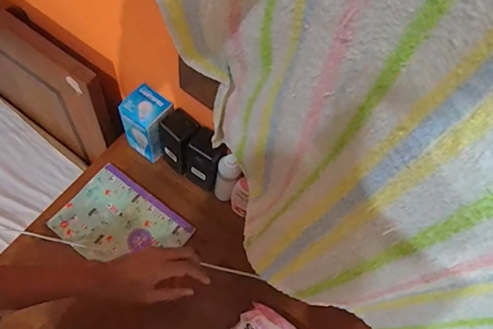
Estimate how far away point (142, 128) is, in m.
0.661
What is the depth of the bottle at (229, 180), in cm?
66.9
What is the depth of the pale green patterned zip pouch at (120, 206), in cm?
68.7
